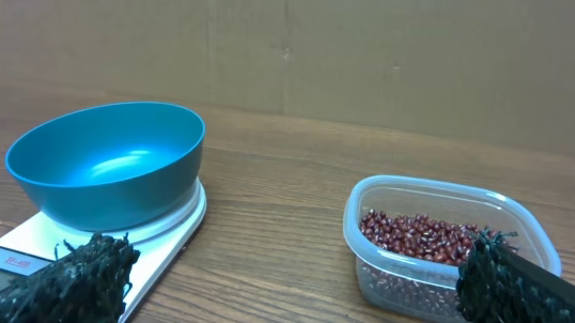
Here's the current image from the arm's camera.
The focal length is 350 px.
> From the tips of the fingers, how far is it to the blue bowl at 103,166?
Roughly 36.2 centimetres.
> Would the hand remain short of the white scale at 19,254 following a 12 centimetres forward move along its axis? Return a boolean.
True
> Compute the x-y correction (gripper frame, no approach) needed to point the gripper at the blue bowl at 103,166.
Left: 22.1 centimetres / down: 12.6 centimetres.
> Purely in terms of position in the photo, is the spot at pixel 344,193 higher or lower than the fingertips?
Higher.
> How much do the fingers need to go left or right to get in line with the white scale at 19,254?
Left: 24.3 centimetres.
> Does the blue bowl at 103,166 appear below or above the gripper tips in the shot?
Above.
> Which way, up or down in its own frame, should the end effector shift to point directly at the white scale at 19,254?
Down.
